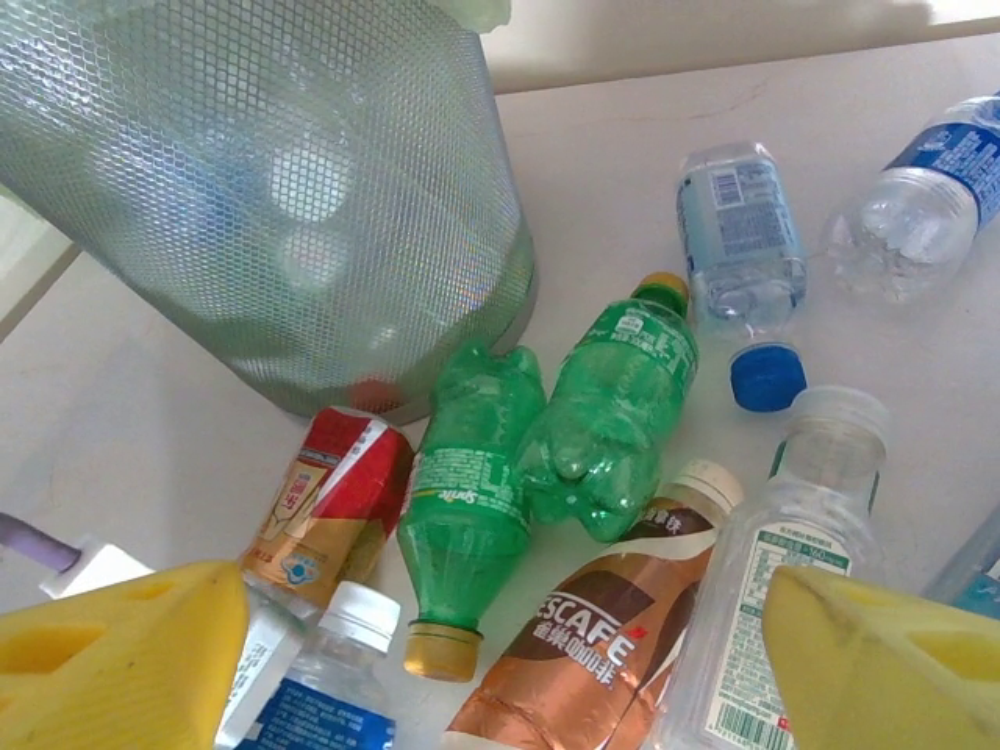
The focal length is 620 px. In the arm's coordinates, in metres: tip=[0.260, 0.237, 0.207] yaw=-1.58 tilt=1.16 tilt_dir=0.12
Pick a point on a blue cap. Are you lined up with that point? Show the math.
Blue cap: pixel (766, 371)
Where the gripper would land if it went straight down: (626, 738)
Gap right in the picture ≈ 0.080 m
Gap up in the picture ≈ 0.146 m
Picture right, in the arm's axes = (cos(yaw), sin(yaw)) = (cos(-1.58), sin(-1.58)) = (-0.009, -1.000)
Picture up, in the arm's axes = (-sin(yaw), cos(yaw)) = (1.000, -0.009)
Move = gap right × picture right + gap up × picture up = 0.080 × (-0.009, -1.000) + 0.146 × (1.000, -0.009) = (0.145, -0.081) m
Goal = tip + move = (0.260, 0.237) + (0.145, -0.081) = (0.405, 0.156) m
Length of the move = √(0.145² + (-0.081)²) = 0.166 m
Lined up (within 0.02 m)? 0.166 ≥ 0.02, so no
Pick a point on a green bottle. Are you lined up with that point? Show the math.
Green bottle: pixel (463, 527)
Where the gripper would land if it went straight down: (626, 738)
Gap right in the picture ≈ -0.060 m
Gap up in the picture ≈ 0.080 m
Picture right, in the arm's axes = (cos(yaw), sin(yaw)) = (cos(-1.58), sin(-1.58)) = (-0.009, -1.000)
Picture up, in the arm's axes = (-sin(yaw), cos(yaw)) = (1.000, -0.009)
Move = gap right × picture right + gap up × picture up = -0.060 × (-0.009, -1.000) + 0.080 × (1.000, -0.009) = (0.081, 0.059) m
Goal = tip + move = (0.260, 0.237) + (0.081, 0.059) = (0.341, 0.296) m
Length of the move = √(0.081² + 0.059²) = 0.100 m
Lined up (within 0.02 m)? 0.100 ≥ 0.02, so no
